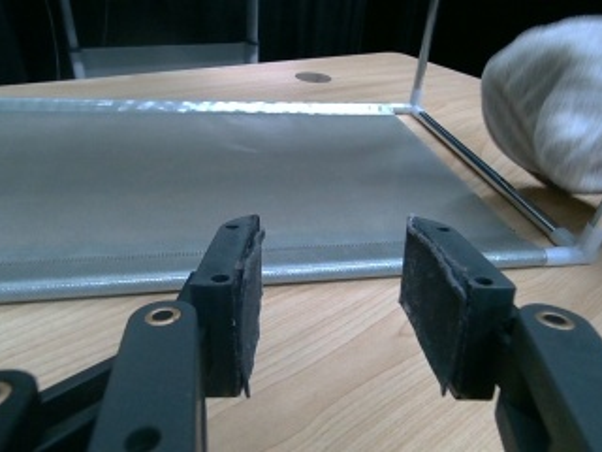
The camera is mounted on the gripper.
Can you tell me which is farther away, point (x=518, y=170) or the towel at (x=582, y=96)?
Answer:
point (x=518, y=170)
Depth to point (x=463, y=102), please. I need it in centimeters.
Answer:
51.9
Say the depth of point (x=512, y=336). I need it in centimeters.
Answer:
7.0
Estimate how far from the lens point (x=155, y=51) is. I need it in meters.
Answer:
1.680
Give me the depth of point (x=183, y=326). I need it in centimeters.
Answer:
6.7
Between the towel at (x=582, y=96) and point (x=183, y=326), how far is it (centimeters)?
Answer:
27.5
